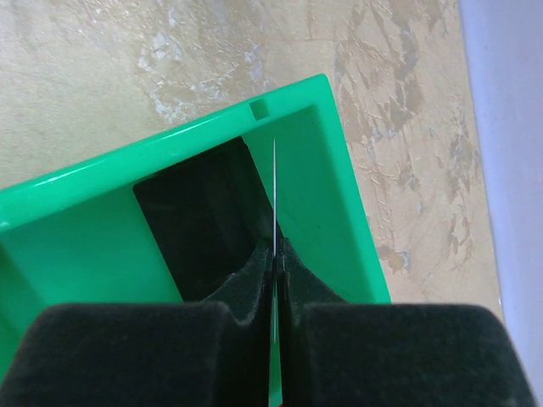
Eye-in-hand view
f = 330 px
Depth of the point at (479, 21) from the viewer?
A) 31.8 centimetres
B) 14.5 centimetres
A)
Tell me the distance from the viewpoint to the point at (32, 167).
A) 149.0 centimetres
B) 32.4 centimetres
C) 15.1 centimetres
D) 69.4 centimetres
C)
Would you say the point at (71, 278) is behind the point at (527, 292), depth-wise, from the camera's view?
A) Yes
B) No
B)
